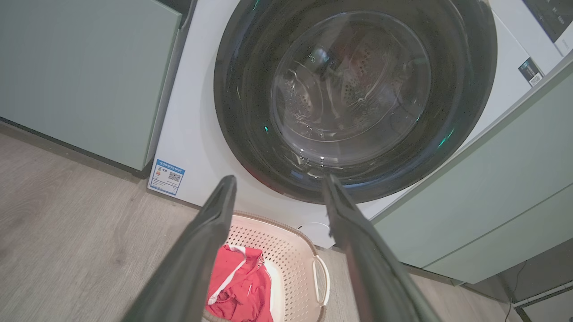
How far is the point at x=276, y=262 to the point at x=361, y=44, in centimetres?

59.0 centimetres

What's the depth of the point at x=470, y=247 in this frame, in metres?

0.797 metres

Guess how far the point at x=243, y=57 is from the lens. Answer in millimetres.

358 millimetres

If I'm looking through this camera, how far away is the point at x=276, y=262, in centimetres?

63.9 centimetres

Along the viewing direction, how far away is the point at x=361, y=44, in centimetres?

38.5 centimetres

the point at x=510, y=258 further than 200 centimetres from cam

no

